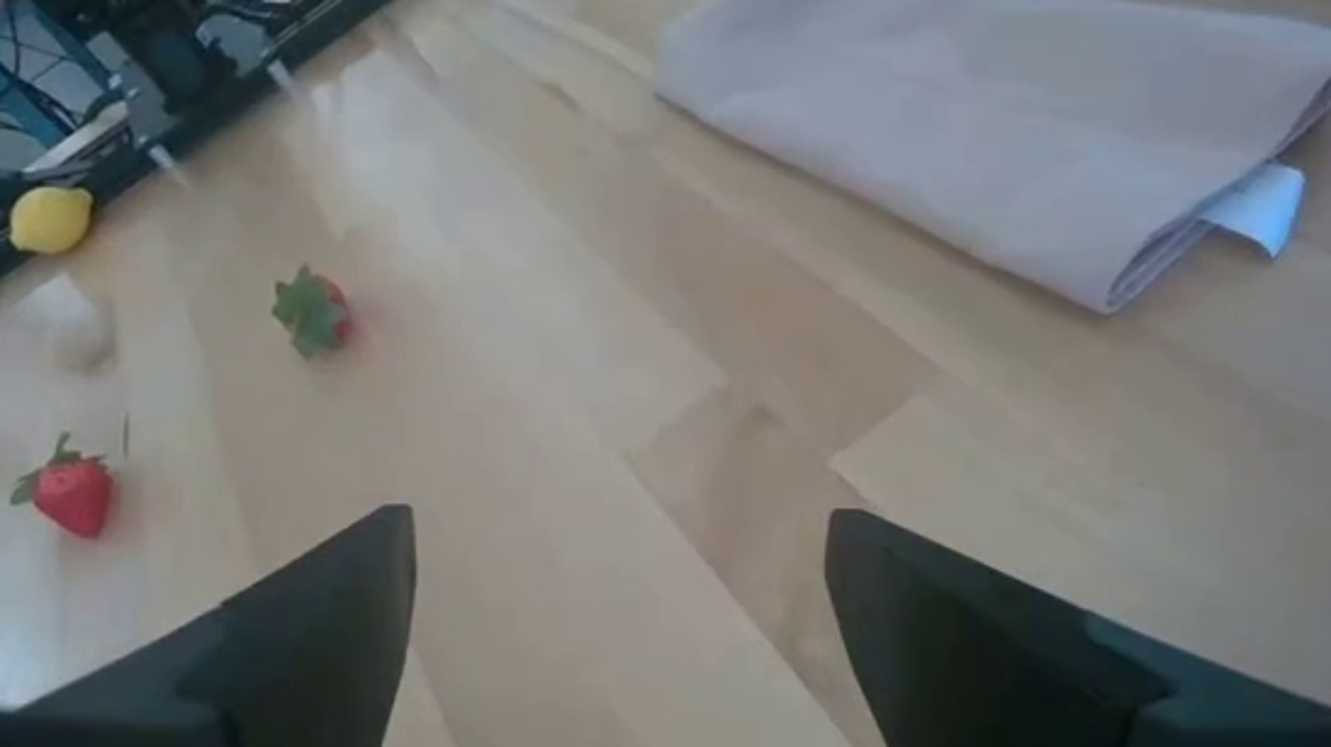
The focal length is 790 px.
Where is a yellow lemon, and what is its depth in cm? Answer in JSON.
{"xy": [52, 212], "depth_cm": 56.0}
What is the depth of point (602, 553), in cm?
25.5
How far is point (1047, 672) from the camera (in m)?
0.067
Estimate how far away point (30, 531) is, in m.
0.392
